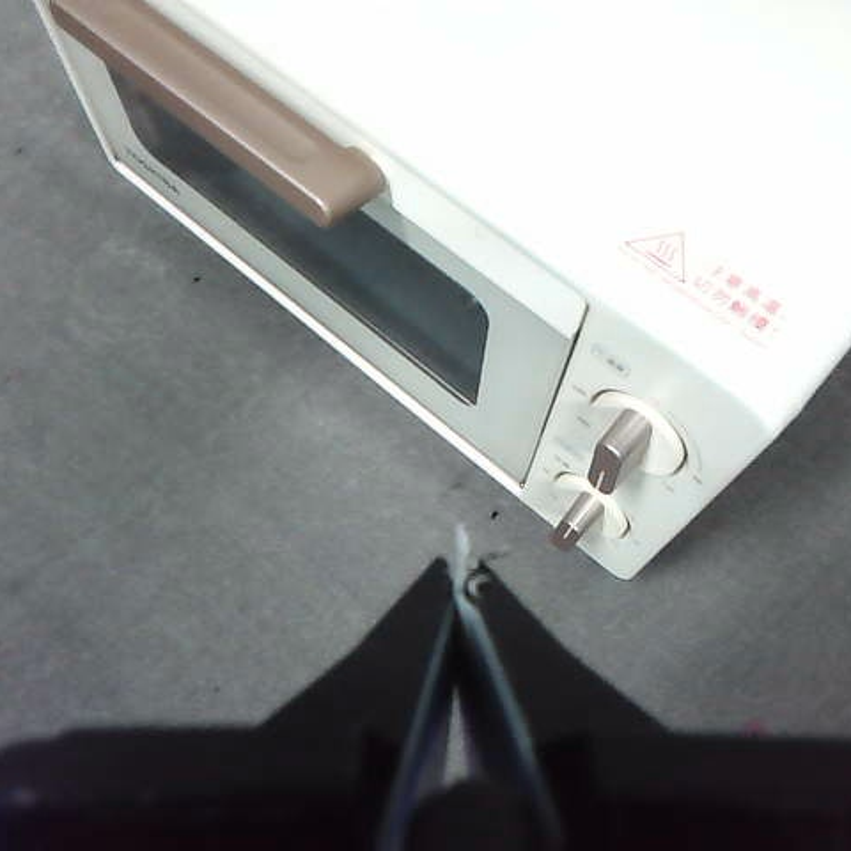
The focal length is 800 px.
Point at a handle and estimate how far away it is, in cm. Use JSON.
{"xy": [323, 178], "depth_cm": 25.2}
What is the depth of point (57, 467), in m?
0.407
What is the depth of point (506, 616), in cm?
10.6
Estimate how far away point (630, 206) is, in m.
0.241
